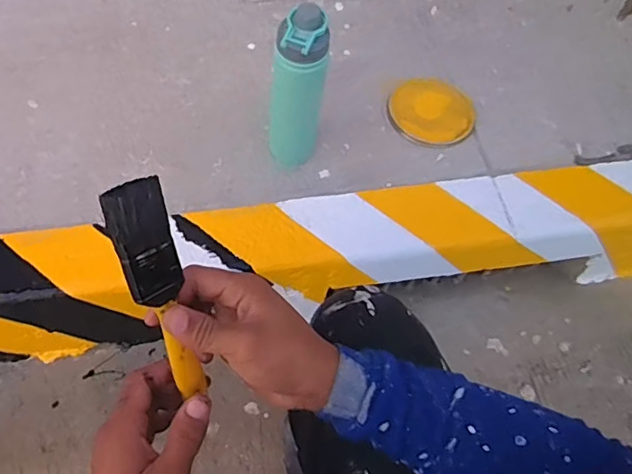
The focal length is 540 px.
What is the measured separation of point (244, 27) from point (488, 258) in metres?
0.615

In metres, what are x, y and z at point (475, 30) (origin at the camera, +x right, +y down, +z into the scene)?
(0.316, -0.413, 1.113)

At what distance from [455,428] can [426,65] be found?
82.4cm

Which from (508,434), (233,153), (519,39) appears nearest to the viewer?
(508,434)

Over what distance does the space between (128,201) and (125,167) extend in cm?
57.3

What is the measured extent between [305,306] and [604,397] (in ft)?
1.800

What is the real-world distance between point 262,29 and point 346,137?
0.953ft

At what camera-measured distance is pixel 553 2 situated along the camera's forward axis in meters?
1.158

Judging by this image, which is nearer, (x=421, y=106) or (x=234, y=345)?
(x=234, y=345)

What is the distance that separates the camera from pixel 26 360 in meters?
0.918

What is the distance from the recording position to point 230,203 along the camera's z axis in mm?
866

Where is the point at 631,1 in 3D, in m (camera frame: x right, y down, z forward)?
(0.657, -0.493, 1.183)

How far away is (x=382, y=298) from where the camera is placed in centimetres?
49.2

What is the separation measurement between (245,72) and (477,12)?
50.7 cm

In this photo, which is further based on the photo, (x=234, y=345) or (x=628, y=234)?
(x=628, y=234)

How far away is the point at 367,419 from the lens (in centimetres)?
39.1

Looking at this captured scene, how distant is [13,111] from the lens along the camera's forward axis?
2.941ft

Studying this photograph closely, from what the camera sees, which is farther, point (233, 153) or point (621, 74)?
point (621, 74)

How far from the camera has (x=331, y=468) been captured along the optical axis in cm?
45.5

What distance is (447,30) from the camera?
3.606ft

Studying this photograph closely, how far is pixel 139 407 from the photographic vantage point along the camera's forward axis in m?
0.373

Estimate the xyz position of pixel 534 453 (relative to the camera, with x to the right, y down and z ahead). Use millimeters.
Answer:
(155, 156, 398)

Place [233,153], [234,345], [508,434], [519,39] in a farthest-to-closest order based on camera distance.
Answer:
[519,39]
[233,153]
[508,434]
[234,345]
